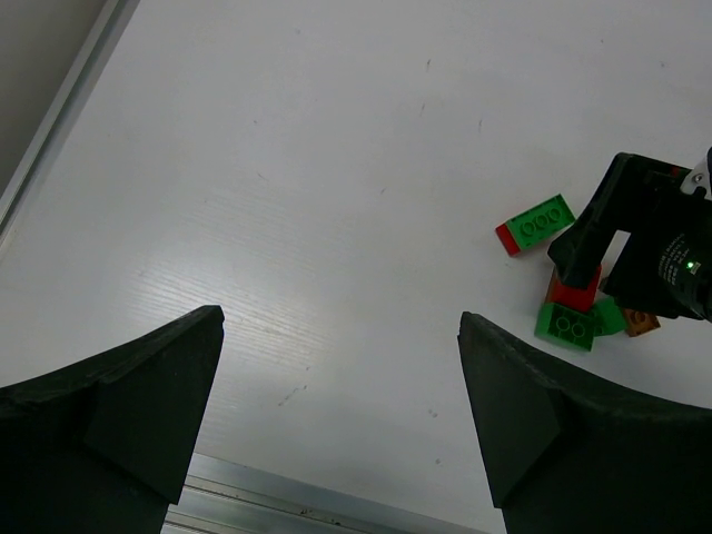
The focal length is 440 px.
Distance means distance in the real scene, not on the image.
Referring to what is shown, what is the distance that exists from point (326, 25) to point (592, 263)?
0.35 meters

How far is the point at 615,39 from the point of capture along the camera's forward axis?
0.52 meters

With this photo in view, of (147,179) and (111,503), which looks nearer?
(111,503)

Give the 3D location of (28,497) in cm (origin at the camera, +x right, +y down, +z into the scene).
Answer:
(-5.0, 3.4, 6.5)

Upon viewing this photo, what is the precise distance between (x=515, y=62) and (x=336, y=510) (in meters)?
0.49

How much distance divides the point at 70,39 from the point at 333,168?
0.934ft

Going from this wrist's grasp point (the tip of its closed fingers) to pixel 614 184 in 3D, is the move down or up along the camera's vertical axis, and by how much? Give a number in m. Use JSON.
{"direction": "up", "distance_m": 0.074}

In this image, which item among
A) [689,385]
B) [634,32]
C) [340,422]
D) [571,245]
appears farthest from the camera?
[634,32]

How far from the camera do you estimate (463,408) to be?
392mm

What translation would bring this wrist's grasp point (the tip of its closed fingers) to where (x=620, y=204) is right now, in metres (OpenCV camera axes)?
(0.184, -0.062, 0.142)

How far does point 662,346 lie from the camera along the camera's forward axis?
43.7 centimetres

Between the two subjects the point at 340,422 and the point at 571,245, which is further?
the point at 340,422

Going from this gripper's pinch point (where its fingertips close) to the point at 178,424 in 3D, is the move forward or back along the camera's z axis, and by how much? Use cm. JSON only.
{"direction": "back", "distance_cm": 3.5}

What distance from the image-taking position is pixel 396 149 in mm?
437

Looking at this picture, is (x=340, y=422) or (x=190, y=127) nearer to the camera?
(x=340, y=422)

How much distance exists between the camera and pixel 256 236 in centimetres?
39.6

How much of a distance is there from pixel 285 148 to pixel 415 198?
0.442ft

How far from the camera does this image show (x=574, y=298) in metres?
0.41

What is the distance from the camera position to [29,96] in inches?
15.62

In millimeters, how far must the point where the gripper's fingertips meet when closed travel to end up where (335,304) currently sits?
245

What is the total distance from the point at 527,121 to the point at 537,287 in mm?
182

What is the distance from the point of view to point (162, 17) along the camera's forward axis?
1.404 feet

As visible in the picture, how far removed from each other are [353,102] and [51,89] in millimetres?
289

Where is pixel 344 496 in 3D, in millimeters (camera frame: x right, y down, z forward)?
(-10, 188, 362)

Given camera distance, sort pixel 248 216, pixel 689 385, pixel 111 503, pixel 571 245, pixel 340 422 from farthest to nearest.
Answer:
pixel 689 385
pixel 248 216
pixel 340 422
pixel 571 245
pixel 111 503

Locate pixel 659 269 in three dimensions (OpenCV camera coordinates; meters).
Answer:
(0.196, -0.001, 0.280)

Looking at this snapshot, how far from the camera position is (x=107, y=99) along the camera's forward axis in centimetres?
40.1
